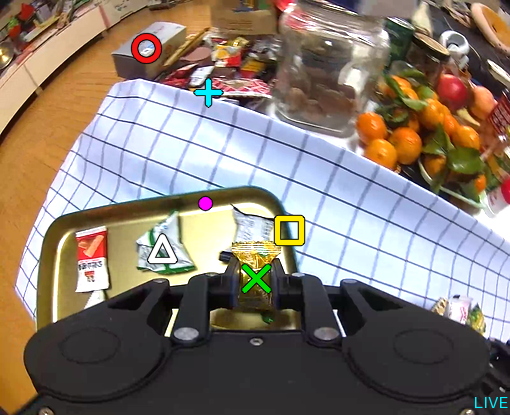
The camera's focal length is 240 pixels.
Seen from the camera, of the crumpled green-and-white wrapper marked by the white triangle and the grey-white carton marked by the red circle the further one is the grey-white carton.
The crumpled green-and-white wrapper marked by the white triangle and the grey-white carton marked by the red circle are 0.322 m apart.
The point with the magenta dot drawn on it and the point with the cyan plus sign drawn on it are 0.156 m apart.
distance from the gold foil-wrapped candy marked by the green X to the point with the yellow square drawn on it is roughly 0.089 m
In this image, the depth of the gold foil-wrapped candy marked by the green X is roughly 0.141 m.
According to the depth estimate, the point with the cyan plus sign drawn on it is 0.291 m from the camera.
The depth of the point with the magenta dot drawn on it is 0.258 m.
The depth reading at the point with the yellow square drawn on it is 0.221 m.
